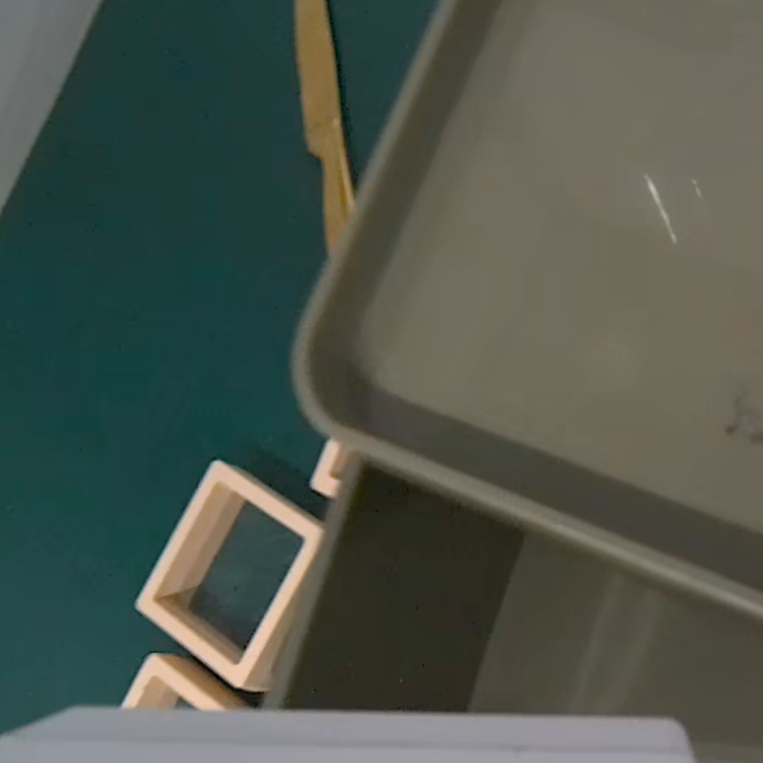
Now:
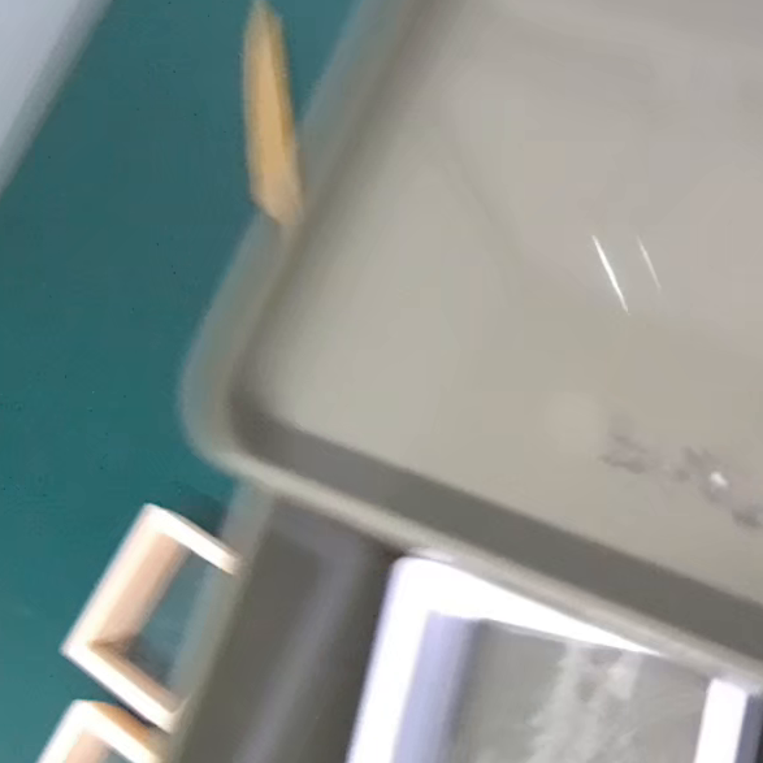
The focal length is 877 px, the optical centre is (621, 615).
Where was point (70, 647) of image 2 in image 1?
[141, 602]
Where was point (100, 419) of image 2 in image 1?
[157, 372]
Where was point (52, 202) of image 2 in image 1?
[100, 150]
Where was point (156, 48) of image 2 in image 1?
out of view
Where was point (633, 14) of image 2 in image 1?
out of view
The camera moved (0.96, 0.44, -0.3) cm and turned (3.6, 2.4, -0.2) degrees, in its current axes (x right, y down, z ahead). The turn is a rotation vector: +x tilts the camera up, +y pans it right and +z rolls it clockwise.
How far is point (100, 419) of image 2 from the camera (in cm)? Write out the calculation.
Same point in image 1: (157, 372)
Lens distortion: small, but non-square pixels can throw off triangulation
Estimated depth ≈ 43.0 cm
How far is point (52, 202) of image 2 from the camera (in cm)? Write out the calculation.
Same point in image 1: (100, 150)
Lens distortion: small, but non-square pixels can throw off triangulation
Estimated depth ≈ 48.1 cm
